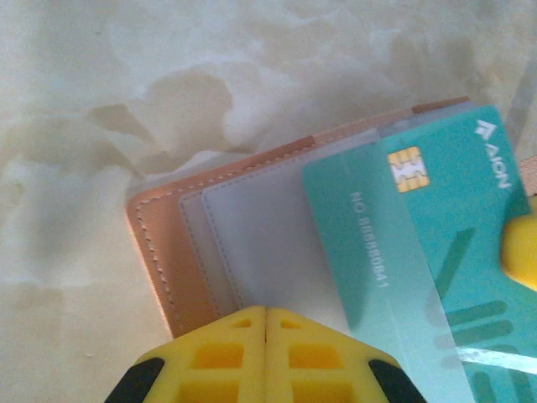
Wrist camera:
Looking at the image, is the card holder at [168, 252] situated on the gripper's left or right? left
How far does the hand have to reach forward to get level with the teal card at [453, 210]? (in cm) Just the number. 0.6
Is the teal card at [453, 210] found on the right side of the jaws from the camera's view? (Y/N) Y
